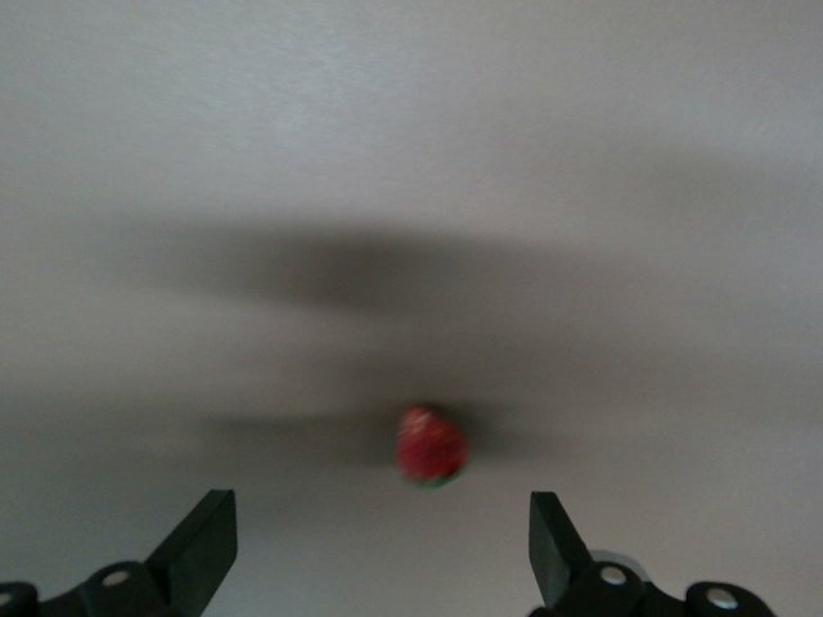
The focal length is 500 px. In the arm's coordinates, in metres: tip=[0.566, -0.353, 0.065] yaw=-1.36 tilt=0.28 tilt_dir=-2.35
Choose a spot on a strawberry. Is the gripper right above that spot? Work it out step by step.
Strawberry: pixel (432, 450)
Spot straight below the gripper: (368, 401)
Error right in the image ≈ 0.026 m
Error up in the image ≈ -0.017 m
Image right, in the arm's axes = (cos(yaw), sin(yaw)) = (cos(-1.36), sin(-1.36)) = (0.209, -0.978)
Image up, in the arm's axes = (-sin(yaw), cos(yaw)) = (0.978, 0.209)
Move = error right × image right + error up × image up = 0.026 × (0.209, -0.978) + (-0.017) × (0.978, 0.209) = (-0.011, -0.029) m
Target = tip + move = (0.566, -0.353) + (-0.011, -0.029) = (0.555, -0.382) m
Distance to move = √((-0.011)² + (-0.029)²) = 0.031 m
Lined up (within 0.02 m)? 0.031 ≥ 0.02, so no
